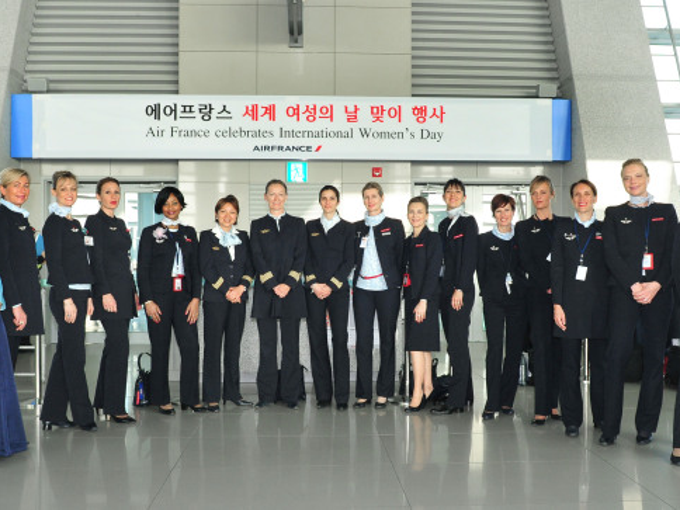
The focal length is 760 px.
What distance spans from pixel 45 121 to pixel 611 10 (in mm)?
7231

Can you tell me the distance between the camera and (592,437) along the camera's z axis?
462cm

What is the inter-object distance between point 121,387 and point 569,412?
290 cm

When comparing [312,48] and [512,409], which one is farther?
[312,48]

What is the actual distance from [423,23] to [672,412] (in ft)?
21.1

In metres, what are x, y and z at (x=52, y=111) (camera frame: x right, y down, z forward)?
(-3.43, -1.71, 9.14)

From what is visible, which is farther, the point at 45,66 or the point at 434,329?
the point at 45,66

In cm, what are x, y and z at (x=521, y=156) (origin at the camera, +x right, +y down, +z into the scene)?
(224, -121, 931)

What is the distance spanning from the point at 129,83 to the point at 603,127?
235 inches

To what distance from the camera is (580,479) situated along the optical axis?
3.68 meters

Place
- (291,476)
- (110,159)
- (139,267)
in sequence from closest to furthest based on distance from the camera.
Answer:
(291,476) → (139,267) → (110,159)

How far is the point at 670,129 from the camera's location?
1098 centimetres

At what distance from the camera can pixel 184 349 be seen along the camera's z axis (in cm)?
546

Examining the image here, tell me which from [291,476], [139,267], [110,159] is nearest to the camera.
[291,476]

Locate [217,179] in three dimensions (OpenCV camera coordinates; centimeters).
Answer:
(-151, -93, 938)

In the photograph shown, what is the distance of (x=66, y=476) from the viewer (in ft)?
12.3

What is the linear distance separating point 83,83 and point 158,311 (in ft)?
17.8

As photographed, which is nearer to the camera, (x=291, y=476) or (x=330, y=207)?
(x=291, y=476)

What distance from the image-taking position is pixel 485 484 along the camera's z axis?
360 centimetres

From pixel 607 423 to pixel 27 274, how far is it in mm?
3492

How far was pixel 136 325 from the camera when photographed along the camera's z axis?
1047 cm

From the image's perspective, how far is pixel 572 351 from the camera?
4.71m

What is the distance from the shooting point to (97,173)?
950 cm
